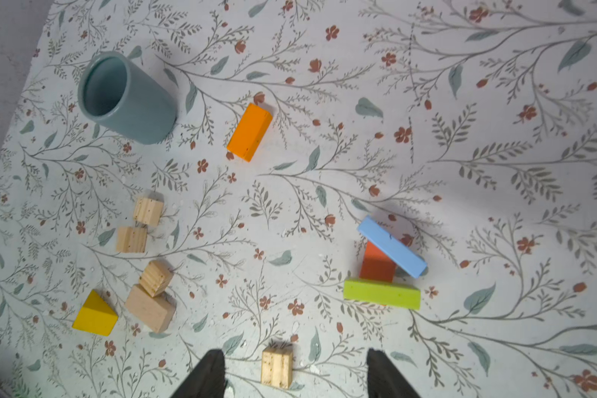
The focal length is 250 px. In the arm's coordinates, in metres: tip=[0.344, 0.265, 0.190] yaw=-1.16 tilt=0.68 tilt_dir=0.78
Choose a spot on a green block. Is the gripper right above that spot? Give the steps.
Green block: pixel (362, 290)
Spot straight below the gripper: (341, 300)
Offset right in the image: about 0.023 m
Offset up in the image: about 0.014 m
Image right, in the arm's axes = (cos(yaw), sin(yaw)) = (cos(-1.16), sin(-1.16)) = (0.399, -0.917)
Image up, in the arm's axes = (-sin(yaw), cos(yaw)) = (0.917, 0.399)
Move = offset right * image right + offset up * image up = 0.023 * (0.399, -0.917) + 0.014 * (0.917, 0.399) = (0.022, -0.016) m
New position = tip + move = (0.344, 0.265) + (0.022, -0.016) = (0.366, 0.249) m
Length of the move = sqrt(0.022^2 + (-0.016)^2) = 0.027 m
Lined up (within 0.02 m)? 0.027 >= 0.02, so no
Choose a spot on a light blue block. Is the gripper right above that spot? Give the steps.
Light blue block: pixel (377, 235)
Spot straight below the gripper: (341, 300)
Offset right in the image: about 0.037 m
Offset up in the image: about 0.057 m
Image right, in the arm's axes = (cos(yaw), sin(yaw)) = (cos(-1.16), sin(-1.16)) = (0.399, -0.917)
Image up, in the arm's axes = (-sin(yaw), cos(yaw)) = (0.917, 0.399)
Move = offset right * image right + offset up * image up = 0.037 * (0.399, -0.917) + 0.057 * (0.917, 0.399) = (0.067, -0.011) m
New position = tip + move = (0.344, 0.265) + (0.067, -0.011) = (0.411, 0.254) m
Length of the move = sqrt(0.067^2 + (-0.011)^2) = 0.068 m
Lined up (within 0.02 m)? 0.068 >= 0.02, so no
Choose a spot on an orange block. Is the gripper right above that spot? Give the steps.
Orange block: pixel (256, 118)
Spot straight below the gripper: (341, 300)
Offset right in the image: about -0.088 m
Offset up in the image: about 0.189 m
Image right, in the arm's axes = (cos(yaw), sin(yaw)) = (cos(-1.16), sin(-1.16)) = (0.399, -0.917)
Image up, in the arm's axes = (-sin(yaw), cos(yaw)) = (0.917, 0.399)
Move = offset right * image right + offset up * image up = -0.088 * (0.399, -0.917) + 0.189 * (0.917, 0.399) = (0.138, 0.156) m
New position = tip + move = (0.344, 0.265) + (0.138, 0.156) = (0.482, 0.421) m
Length of the move = sqrt(0.138^2 + 0.156^2) = 0.208 m
Lined up (within 0.02 m)? 0.208 >= 0.02, so no
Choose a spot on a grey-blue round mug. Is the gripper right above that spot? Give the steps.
Grey-blue round mug: pixel (125, 101)
Spot straight below the gripper: (341, 300)
Offset right in the image: about -0.211 m
Offset up in the image: about 0.194 m
Image right, in the arm's axes = (cos(yaw), sin(yaw)) = (cos(-1.16), sin(-1.16)) = (0.399, -0.917)
Image up, in the arm's axes = (-sin(yaw), cos(yaw)) = (0.917, 0.399)
Move = offset right * image right + offset up * image up = -0.211 * (0.399, -0.917) + 0.194 * (0.917, 0.399) = (0.094, 0.271) m
New position = tip + move = (0.344, 0.265) + (0.094, 0.271) = (0.438, 0.536) m
Length of the move = sqrt(0.094^2 + 0.271^2) = 0.287 m
Lined up (within 0.02 m)? 0.287 >= 0.02, so no
